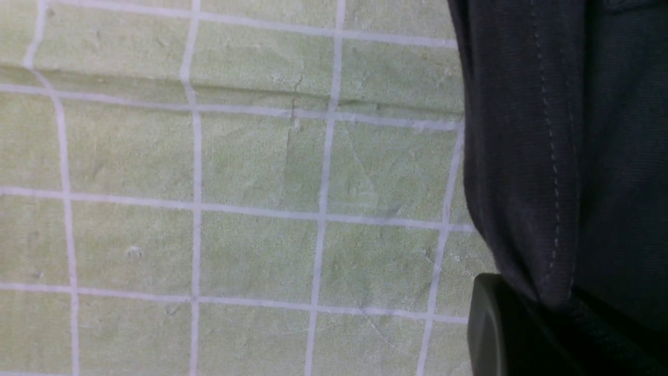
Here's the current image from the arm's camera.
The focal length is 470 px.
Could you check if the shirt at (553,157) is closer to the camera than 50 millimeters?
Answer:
no
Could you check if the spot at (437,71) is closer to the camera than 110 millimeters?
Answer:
no
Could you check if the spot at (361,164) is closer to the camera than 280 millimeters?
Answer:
yes
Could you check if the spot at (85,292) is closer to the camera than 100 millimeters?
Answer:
no
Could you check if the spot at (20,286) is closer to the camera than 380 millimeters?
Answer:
yes
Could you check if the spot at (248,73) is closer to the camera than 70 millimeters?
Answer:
no
